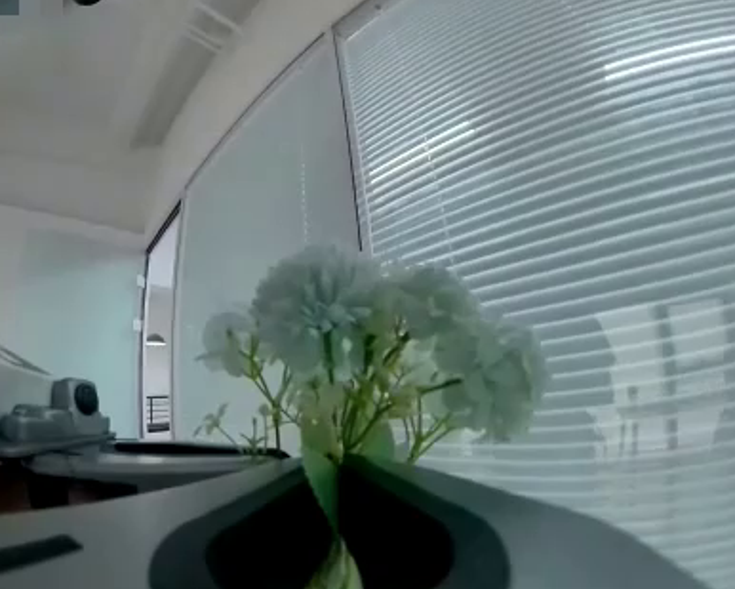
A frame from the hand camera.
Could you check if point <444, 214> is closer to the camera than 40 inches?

Yes

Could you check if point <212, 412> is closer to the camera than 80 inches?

Yes

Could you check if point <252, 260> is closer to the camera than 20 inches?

No

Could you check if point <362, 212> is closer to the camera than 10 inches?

No

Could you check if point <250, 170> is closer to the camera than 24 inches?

No

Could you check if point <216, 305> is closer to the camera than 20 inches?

No

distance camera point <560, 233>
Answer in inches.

Roughly 14.2 inches

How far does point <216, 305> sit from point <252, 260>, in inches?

Roughly 9.9 inches

